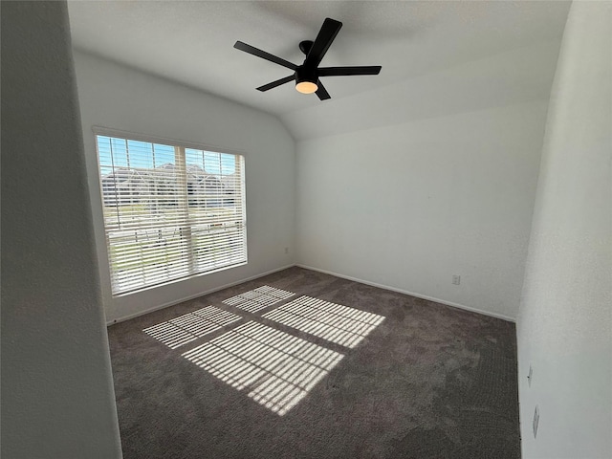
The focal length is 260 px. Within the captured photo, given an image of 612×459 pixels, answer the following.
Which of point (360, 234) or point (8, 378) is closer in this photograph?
point (8, 378)

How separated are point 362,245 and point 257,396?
2.69 meters

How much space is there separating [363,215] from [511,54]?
2.34 metres

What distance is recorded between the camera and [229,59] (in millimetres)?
2471

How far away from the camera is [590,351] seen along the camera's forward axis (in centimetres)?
75

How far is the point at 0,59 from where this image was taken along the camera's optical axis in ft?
1.49

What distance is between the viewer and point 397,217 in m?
3.64

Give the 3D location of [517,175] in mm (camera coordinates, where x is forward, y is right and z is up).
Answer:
(2744, 2233, 570)

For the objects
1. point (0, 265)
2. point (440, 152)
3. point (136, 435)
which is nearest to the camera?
point (0, 265)

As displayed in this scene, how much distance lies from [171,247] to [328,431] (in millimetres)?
2626

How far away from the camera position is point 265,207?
4.25m

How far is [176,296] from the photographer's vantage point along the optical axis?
329 centimetres

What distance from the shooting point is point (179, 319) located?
2.89 metres

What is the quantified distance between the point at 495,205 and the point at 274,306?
280 cm

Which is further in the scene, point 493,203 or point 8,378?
point 493,203

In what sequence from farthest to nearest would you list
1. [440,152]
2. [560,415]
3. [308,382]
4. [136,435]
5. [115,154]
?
1. [440,152]
2. [115,154]
3. [308,382]
4. [136,435]
5. [560,415]

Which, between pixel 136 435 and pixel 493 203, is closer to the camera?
pixel 136 435

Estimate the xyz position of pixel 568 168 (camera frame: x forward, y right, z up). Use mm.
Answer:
(1291, 1302, 301)

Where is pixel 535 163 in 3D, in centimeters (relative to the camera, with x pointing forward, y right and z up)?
(265, 233, 68)

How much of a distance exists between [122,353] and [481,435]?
2769mm

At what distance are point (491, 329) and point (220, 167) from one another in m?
3.75

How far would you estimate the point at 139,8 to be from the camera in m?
1.81

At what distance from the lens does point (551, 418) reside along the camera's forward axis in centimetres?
102
